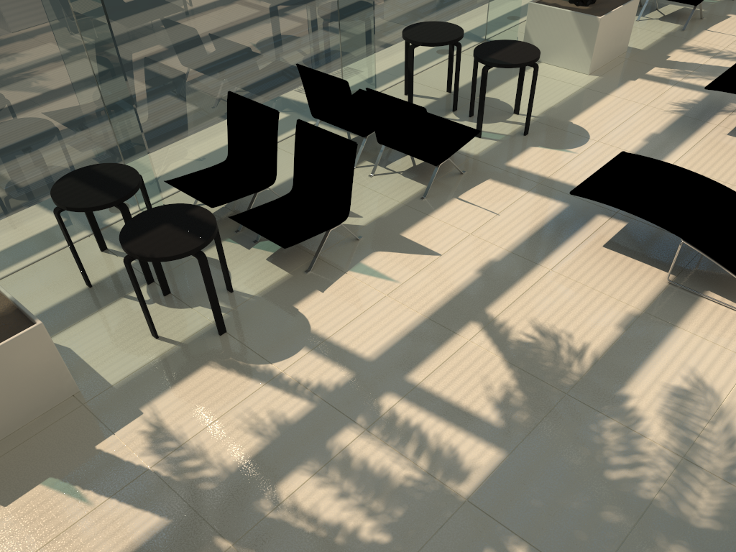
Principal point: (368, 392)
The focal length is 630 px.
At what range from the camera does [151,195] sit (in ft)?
18.7

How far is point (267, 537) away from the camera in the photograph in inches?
142

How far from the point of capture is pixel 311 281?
5222mm

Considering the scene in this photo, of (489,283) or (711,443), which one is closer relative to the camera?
(711,443)

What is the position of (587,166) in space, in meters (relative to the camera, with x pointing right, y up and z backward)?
(2.22, 2.29, -6.34)

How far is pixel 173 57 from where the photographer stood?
18.2 feet

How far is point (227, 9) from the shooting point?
18.8 feet

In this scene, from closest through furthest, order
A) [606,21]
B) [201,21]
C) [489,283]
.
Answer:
[489,283], [201,21], [606,21]

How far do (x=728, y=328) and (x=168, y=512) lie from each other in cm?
416

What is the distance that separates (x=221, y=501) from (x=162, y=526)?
36 centimetres

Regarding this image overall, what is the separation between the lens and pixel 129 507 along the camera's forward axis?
12.4 feet

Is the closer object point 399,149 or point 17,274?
point 17,274

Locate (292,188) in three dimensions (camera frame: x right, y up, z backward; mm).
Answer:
(-685, 1842, -5660)

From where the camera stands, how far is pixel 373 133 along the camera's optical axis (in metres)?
6.99

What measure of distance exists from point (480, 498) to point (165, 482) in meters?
1.94

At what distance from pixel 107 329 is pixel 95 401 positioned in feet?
2.51

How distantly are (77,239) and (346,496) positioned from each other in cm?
377

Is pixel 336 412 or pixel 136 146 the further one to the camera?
pixel 136 146

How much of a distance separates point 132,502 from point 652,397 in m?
3.44

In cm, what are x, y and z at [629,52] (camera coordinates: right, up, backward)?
(348, 452, -833)

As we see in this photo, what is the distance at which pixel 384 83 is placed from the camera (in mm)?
7703

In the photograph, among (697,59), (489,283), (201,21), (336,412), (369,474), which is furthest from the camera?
(697,59)

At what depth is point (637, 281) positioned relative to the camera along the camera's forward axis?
5081 millimetres
